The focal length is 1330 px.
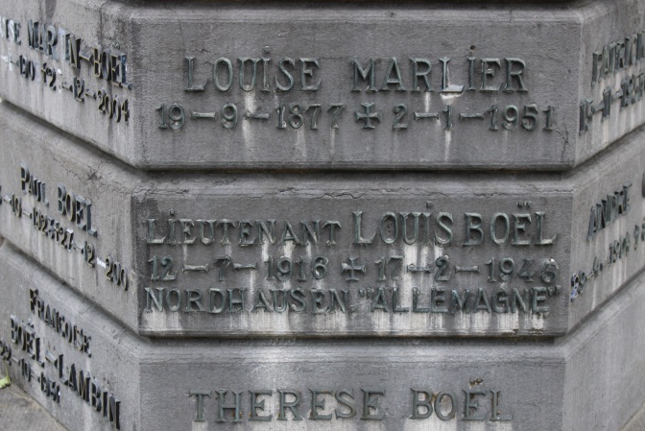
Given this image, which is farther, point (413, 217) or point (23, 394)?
point (23, 394)

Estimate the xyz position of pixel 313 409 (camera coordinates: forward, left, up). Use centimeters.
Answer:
(384, 3, -56)

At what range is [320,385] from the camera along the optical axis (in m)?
3.82

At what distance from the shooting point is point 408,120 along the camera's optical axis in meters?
3.64

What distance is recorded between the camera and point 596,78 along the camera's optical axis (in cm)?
377

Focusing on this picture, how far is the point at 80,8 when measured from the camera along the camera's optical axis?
3.83m

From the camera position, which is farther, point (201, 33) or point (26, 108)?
point (26, 108)

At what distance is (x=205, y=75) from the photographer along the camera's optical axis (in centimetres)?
361

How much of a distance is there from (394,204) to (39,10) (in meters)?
1.30

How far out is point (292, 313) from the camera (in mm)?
3769

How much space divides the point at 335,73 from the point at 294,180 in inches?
12.9

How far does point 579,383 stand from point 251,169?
46.3 inches

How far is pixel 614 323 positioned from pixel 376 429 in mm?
849

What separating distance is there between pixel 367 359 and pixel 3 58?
1.65m

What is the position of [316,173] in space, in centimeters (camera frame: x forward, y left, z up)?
(372, 2, 12)

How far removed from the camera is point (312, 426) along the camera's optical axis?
386 centimetres

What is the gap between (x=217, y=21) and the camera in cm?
356

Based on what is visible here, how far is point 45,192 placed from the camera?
4240mm

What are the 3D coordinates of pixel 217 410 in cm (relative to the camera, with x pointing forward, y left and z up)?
(384, 31, -57)

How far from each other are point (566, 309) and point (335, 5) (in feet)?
3.56
